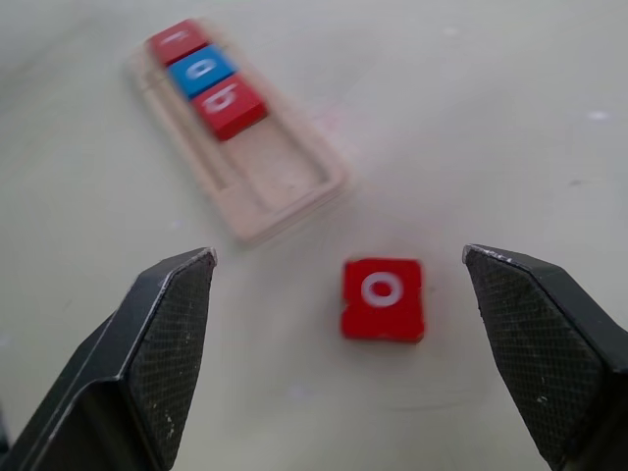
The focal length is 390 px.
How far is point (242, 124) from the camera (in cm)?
20.6
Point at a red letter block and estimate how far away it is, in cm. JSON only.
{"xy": [383, 287], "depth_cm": 14.8}
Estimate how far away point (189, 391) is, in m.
0.078
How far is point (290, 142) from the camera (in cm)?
19.9
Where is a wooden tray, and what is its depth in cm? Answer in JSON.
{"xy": [273, 172], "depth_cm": 19.1}
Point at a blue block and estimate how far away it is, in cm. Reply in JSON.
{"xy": [206, 68], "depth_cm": 22.5}
